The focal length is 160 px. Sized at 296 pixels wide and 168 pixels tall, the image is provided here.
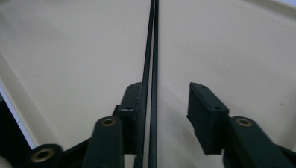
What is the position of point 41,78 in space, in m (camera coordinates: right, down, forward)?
(-0.108, -0.005, 0.167)

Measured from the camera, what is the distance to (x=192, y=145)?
0.117 metres

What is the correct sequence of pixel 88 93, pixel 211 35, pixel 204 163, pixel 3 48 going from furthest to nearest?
pixel 3 48 → pixel 211 35 → pixel 88 93 → pixel 204 163

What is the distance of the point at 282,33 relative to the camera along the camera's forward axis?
0.537ft

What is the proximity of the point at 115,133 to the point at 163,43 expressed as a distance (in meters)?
0.130

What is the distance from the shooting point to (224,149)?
7.0cm

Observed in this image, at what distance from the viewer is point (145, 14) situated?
20.3 cm

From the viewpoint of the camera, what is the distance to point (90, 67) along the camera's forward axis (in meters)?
0.167

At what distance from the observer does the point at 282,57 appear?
0.148 meters

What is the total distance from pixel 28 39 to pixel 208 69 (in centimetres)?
21.5

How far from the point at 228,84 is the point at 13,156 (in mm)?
187

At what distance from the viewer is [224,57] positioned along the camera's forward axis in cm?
15.5

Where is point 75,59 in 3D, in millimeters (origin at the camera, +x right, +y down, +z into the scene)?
(-79, -26, 176)

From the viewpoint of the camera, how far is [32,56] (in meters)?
0.185

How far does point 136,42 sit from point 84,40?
0.205 feet

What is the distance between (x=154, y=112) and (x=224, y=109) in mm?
71

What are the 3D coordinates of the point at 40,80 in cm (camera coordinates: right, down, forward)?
(-10.9, -0.4, 16.6)

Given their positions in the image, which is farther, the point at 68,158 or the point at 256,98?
the point at 256,98

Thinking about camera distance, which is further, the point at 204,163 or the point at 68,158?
the point at 204,163

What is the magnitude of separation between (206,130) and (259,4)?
19.0cm

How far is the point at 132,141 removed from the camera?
7.6 cm

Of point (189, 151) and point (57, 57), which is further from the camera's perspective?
point (57, 57)

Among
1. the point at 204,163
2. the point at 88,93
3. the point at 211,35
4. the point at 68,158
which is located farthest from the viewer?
the point at 211,35
